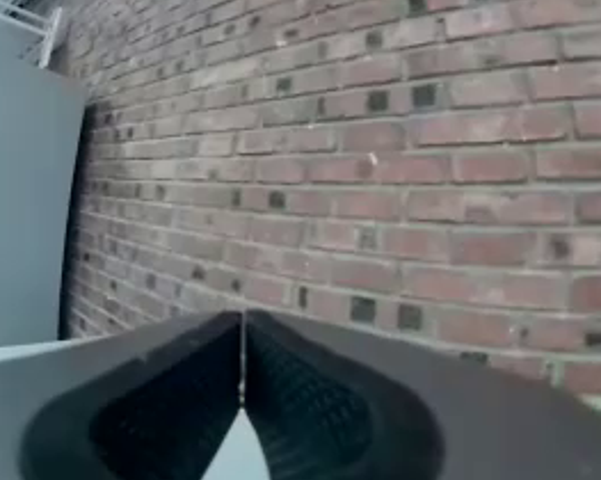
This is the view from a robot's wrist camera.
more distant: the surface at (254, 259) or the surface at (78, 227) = surface at (78, 227)
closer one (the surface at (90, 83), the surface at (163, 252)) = surface at (163, 252)
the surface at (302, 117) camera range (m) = 0.63
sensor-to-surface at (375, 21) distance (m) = 0.55
